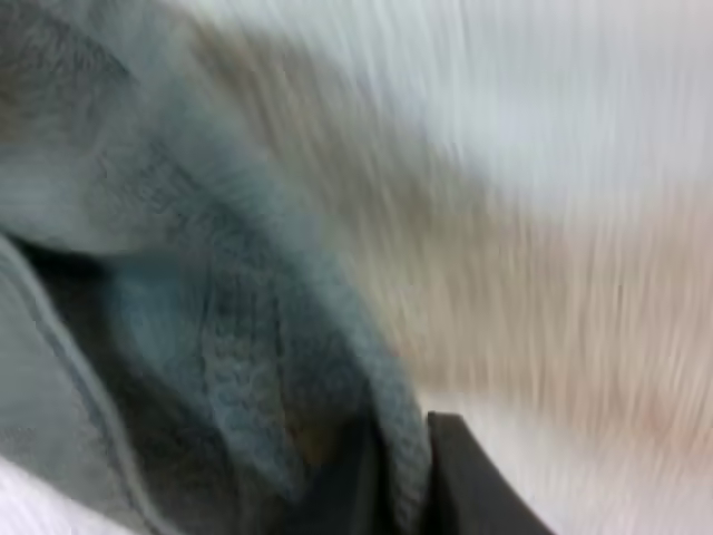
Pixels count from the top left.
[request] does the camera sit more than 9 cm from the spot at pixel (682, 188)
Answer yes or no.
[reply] yes
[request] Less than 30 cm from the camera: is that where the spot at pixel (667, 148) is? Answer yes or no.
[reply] yes
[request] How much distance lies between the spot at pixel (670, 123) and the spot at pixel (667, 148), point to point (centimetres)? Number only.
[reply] 0.5
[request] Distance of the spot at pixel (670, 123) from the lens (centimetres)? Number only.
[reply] 14.6
